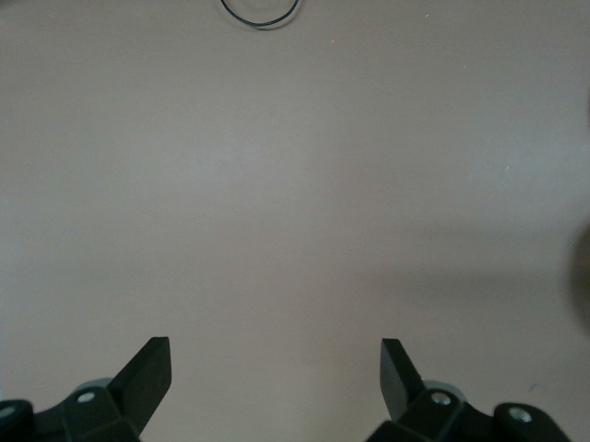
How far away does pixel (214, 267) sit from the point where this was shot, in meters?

0.655 meters.

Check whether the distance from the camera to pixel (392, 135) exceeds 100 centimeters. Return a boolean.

False

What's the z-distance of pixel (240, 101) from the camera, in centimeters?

62.3 centimeters.

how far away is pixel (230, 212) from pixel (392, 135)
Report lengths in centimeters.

30.9 centimeters.

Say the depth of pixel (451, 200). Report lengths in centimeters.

59.8 centimeters.

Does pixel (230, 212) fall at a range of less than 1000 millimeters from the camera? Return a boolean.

True

